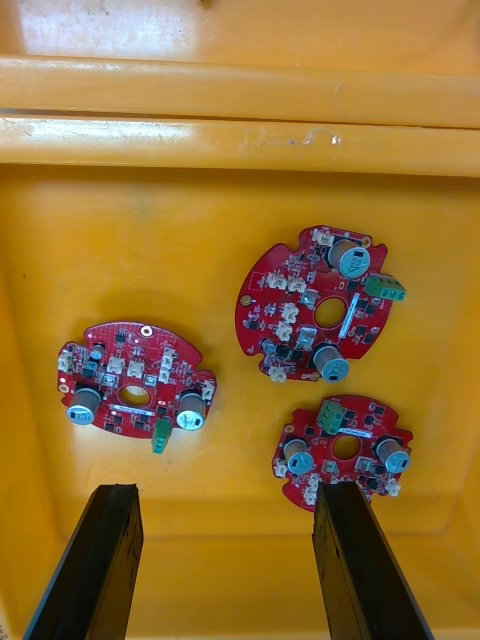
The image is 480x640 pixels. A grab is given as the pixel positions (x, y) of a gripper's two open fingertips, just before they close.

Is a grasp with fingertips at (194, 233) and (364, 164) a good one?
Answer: No

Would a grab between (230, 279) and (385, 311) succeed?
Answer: Yes

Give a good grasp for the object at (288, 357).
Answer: [[219, 302], [376, 234]]

